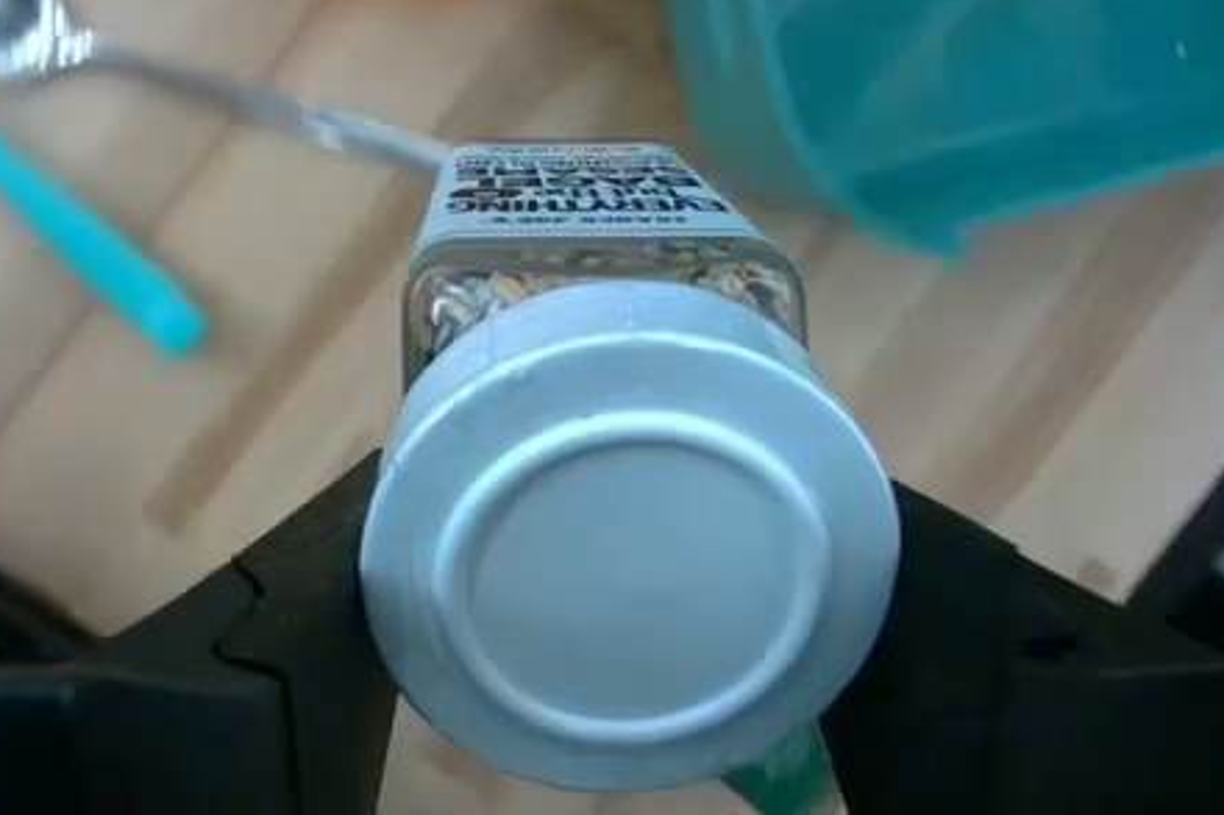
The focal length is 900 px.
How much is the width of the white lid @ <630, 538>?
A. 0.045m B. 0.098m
A. 0.045m
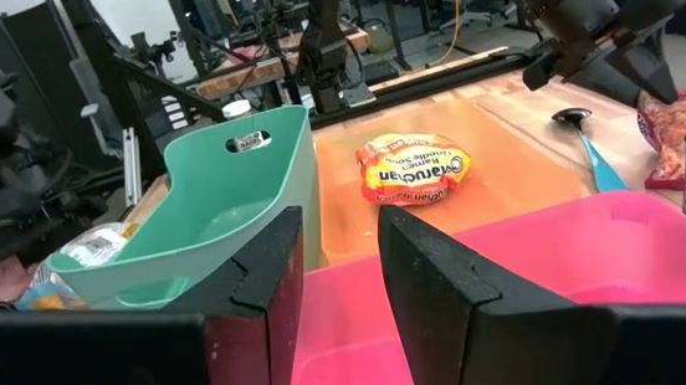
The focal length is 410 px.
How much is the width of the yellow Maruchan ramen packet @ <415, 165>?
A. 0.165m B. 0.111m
B. 0.111m
